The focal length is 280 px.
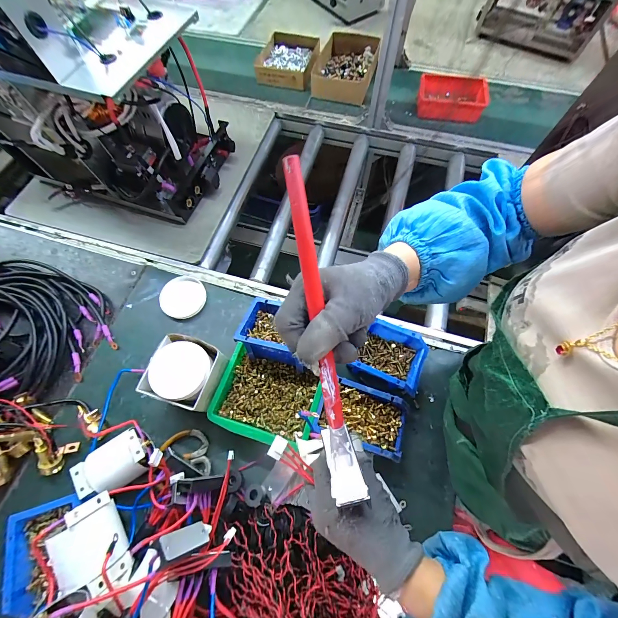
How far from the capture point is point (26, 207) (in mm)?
754

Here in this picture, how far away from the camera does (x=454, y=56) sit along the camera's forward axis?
100.9 centimetres

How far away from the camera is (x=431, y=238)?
27.0 cm

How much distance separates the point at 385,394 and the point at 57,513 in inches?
22.27

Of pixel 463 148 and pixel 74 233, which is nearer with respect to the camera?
pixel 74 233

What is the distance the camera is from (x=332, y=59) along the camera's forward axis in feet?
3.110

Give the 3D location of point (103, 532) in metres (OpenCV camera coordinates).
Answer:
(-0.290, 0.314, 0.394)

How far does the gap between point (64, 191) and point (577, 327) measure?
1043 millimetres

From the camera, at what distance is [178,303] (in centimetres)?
61.8

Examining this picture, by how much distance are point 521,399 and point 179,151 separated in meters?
0.779

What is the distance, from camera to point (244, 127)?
0.831m

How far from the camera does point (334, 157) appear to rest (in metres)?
1.334

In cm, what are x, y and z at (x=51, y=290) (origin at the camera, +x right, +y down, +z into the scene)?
(-57.4, -4.1, 62.5)

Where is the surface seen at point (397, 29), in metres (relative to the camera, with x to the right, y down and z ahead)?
(0.213, -0.672, 0.673)

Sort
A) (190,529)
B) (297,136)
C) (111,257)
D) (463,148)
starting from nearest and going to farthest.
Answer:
(190,529) → (111,257) → (463,148) → (297,136)

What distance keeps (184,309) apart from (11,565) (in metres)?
0.461

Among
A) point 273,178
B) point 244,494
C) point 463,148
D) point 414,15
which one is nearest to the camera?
point 244,494

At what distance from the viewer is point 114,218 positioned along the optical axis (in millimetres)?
744

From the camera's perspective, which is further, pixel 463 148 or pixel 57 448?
pixel 463 148

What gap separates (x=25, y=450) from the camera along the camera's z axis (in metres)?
0.516

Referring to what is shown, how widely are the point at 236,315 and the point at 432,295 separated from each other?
1.432 feet

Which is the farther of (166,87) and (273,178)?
(273,178)

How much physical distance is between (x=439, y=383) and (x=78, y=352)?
75.3 cm
